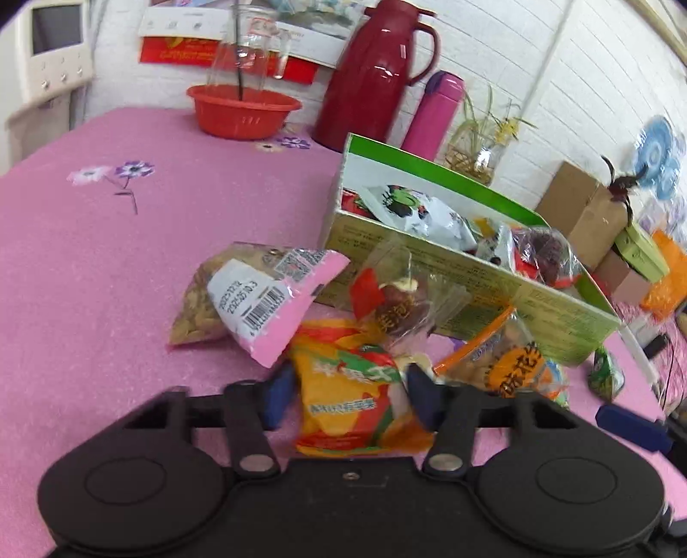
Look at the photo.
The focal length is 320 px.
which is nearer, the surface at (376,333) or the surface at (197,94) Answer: The surface at (376,333)
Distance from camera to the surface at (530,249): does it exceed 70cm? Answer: No
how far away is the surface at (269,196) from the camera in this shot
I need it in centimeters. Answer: Roughly 31cm
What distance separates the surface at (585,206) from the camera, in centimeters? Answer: Roughly 63cm
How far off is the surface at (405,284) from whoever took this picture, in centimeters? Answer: Roughly 16cm
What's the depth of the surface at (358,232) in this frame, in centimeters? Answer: Roughly 18cm
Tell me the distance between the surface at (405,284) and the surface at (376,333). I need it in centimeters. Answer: Roughly 3cm
